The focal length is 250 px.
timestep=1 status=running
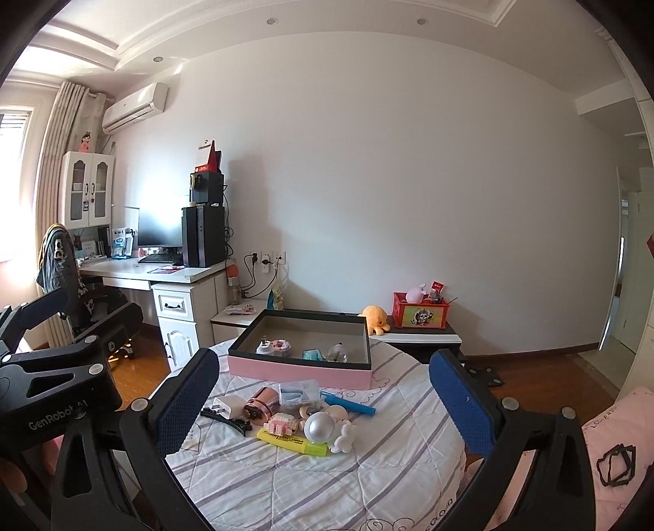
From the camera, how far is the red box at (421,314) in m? 1.43
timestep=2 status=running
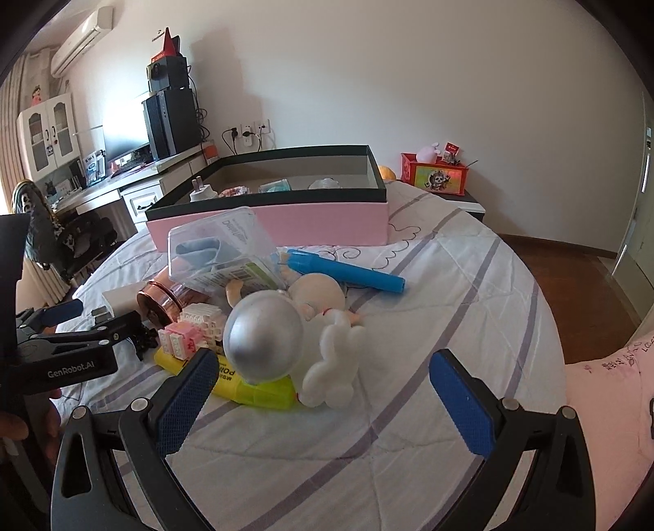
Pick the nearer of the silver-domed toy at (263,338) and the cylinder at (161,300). silver-domed toy
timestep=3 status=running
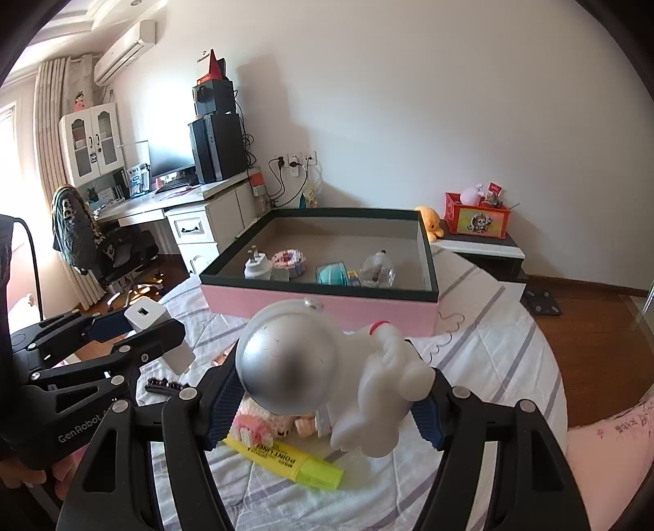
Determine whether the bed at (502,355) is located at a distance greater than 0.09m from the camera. yes
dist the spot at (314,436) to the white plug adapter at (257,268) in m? 0.20
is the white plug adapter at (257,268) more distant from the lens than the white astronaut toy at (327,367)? yes
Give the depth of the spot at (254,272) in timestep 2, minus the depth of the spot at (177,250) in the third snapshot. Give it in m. -1.91
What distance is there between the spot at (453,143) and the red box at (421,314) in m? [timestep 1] 1.20
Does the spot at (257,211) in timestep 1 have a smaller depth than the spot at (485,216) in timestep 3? no
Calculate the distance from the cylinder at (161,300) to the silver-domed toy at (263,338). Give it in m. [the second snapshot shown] 0.10
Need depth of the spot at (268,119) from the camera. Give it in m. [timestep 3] 1.23
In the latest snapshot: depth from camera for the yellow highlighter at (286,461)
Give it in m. 0.15
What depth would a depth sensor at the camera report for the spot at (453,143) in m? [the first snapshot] 1.39
